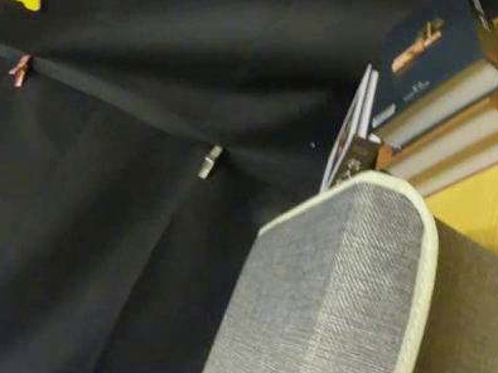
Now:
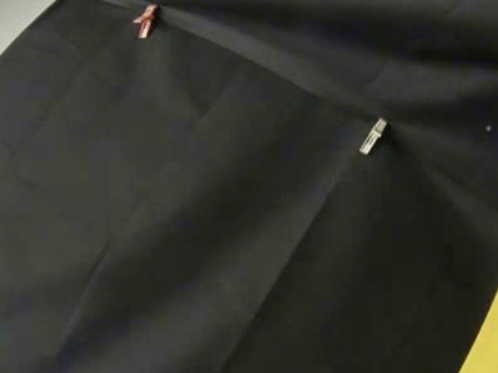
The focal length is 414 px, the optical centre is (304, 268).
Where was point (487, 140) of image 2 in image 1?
[310, 155]
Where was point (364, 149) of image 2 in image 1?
[203, 173]
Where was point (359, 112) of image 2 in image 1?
[198, 142]
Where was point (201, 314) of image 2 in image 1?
[70, 327]
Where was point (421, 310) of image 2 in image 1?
hidden
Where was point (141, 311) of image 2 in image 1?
[22, 328]
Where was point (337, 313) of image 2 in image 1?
[186, 319]
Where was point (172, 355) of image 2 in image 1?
[50, 366]
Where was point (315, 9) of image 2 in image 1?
[152, 53]
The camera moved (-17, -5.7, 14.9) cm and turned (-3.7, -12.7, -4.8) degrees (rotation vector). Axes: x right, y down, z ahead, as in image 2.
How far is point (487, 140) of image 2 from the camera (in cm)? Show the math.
Match in image 1: (310, 155)
Lens distortion: too large to triangulate
Depth by eye ≈ 92.9 cm
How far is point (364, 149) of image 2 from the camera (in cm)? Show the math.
Match in image 1: (203, 173)
Lens distortion: too large to triangulate
Depth by eye ≈ 107.0 cm
